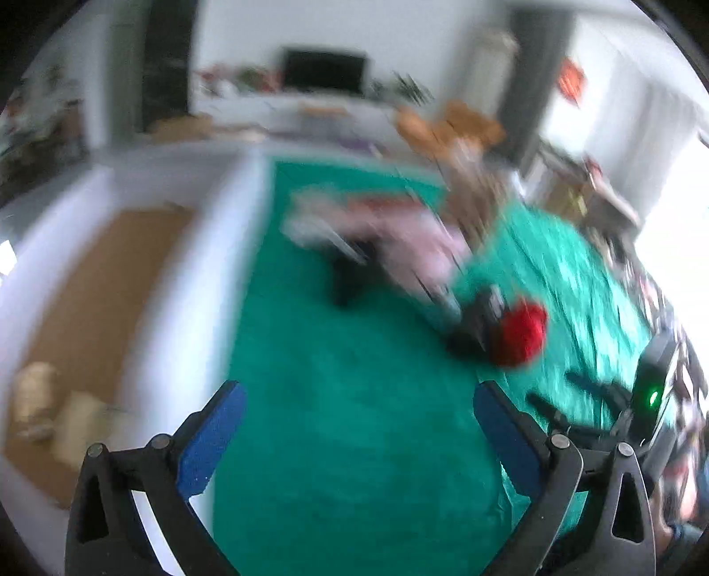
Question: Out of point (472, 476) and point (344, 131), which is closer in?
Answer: Point (472, 476)

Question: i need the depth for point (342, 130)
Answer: Roughly 224.8 cm

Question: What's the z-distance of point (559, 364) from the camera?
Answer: Roughly 29.5 cm

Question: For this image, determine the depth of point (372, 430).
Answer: Roughly 21.1 cm

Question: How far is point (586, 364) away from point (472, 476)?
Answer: Roughly 28.0 cm

